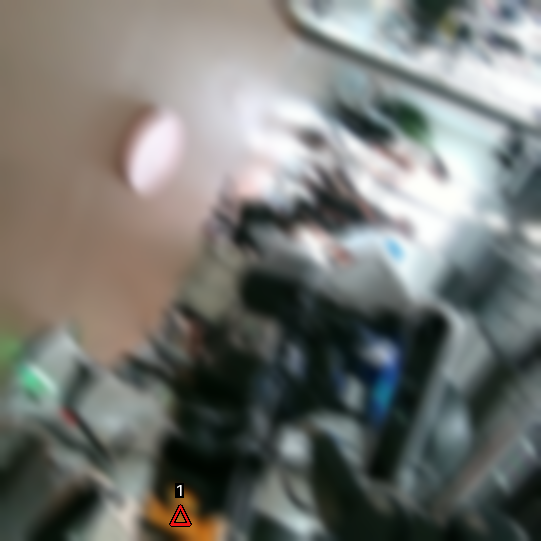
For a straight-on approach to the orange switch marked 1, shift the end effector 3 millimetres left and 44 millimetres down.
